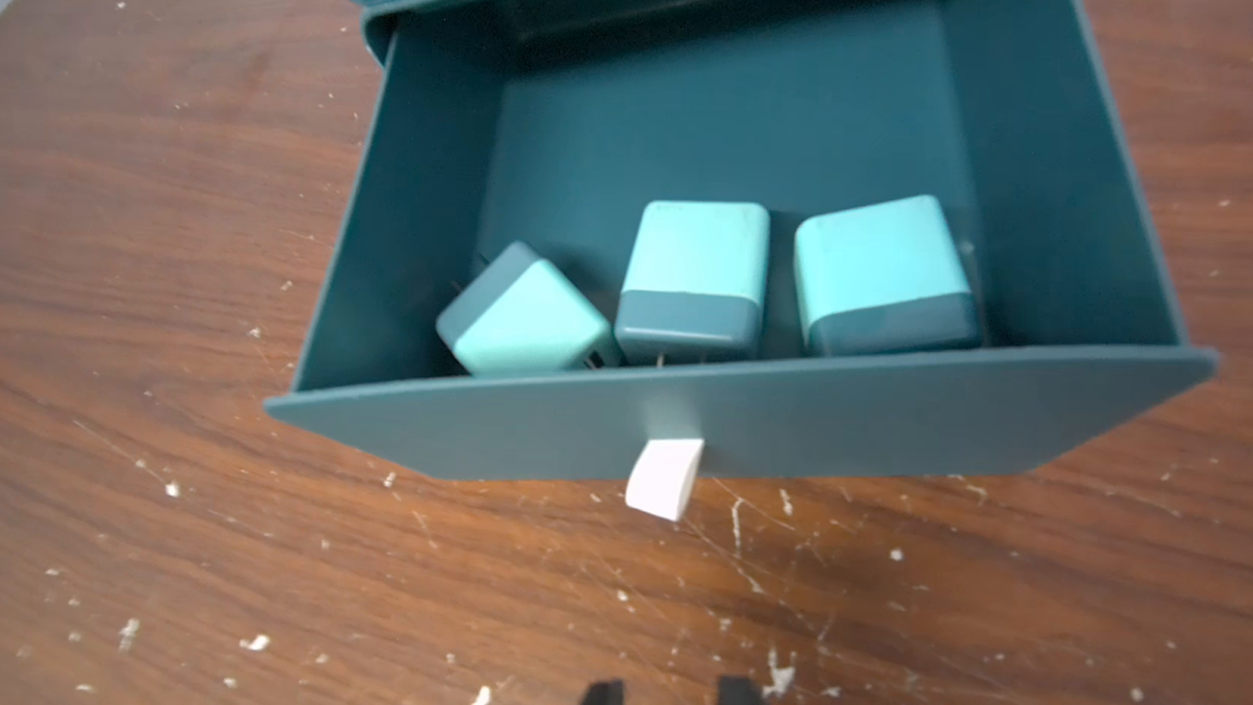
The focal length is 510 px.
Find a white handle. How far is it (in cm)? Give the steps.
Position in the image: (662, 478)
Opposite edges: (651, 514), (675, 438)
Apparent span = sqrt((675 - 651)^2 + (514 - 438)^2) = 80 px
True span: about 1.8 cm
Distance = focal length * true span / apparent span = 510 * 1.8 / 80 = 11.5 cm
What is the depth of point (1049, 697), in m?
0.124
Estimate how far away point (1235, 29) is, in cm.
18.0
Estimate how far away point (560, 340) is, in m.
0.158
